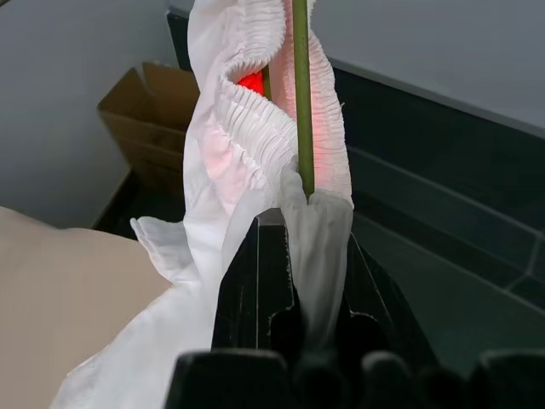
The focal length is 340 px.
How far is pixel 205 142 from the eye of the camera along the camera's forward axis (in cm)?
13.4

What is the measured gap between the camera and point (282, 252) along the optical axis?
0.221 ft

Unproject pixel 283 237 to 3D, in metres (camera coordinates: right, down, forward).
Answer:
(0.003, 0.007, 0.071)

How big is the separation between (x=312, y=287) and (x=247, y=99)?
7.3cm

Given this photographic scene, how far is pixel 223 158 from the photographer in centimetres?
12.8

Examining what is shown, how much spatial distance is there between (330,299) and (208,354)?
0.024m

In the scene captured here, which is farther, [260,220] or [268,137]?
[268,137]

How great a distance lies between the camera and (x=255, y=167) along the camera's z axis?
4.51 inches

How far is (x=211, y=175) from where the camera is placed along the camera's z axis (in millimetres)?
133

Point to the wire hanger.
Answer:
(298, 94)

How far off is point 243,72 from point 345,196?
5.9 centimetres

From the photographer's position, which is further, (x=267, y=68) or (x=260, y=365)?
(x=267, y=68)

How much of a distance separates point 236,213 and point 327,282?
65 mm

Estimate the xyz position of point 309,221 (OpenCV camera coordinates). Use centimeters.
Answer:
(0.9, 0.4, 6.8)

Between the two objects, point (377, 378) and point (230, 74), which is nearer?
point (377, 378)

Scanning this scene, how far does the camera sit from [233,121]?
0.118m

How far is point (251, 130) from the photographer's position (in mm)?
114

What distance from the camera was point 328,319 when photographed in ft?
0.204
